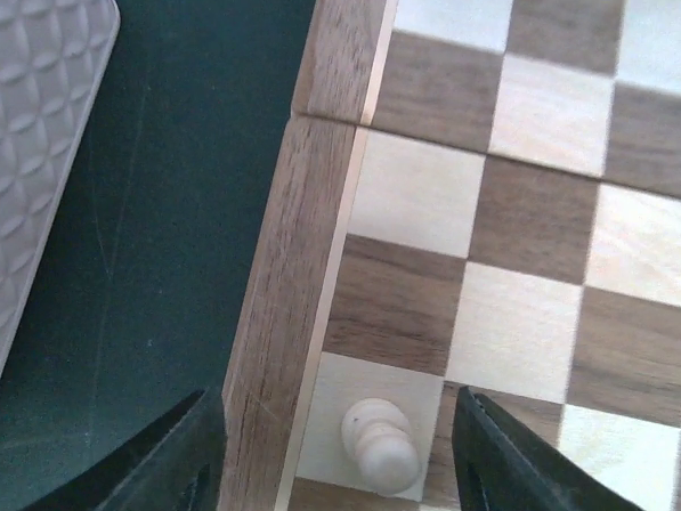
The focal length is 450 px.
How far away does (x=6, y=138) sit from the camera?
10.8 centimetres

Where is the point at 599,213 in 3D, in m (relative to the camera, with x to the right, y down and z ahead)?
(0.067, -0.011, 0.115)

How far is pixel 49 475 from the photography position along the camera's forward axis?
12.5 cm

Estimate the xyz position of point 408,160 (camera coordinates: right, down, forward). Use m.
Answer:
(0.017, -0.024, 0.114)

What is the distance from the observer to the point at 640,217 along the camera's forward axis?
11.5 centimetres

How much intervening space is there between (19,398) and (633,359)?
16.8 centimetres

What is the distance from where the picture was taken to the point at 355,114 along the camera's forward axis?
0.115 meters

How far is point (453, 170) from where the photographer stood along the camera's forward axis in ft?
0.376

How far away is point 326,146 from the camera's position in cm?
11.4

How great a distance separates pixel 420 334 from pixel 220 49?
109 mm

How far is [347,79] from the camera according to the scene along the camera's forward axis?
11.7 centimetres

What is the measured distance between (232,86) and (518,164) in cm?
9.0

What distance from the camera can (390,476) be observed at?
0.079m

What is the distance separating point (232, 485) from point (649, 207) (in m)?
0.126

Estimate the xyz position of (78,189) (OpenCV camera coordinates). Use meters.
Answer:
(-0.080, -0.020, 0.136)

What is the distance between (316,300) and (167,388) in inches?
2.21

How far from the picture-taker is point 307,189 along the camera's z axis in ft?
0.368

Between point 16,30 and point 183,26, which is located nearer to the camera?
point 16,30

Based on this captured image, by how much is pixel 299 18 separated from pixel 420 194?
3.03 inches

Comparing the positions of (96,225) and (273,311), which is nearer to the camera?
(273,311)

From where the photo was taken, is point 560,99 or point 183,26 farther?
point 183,26
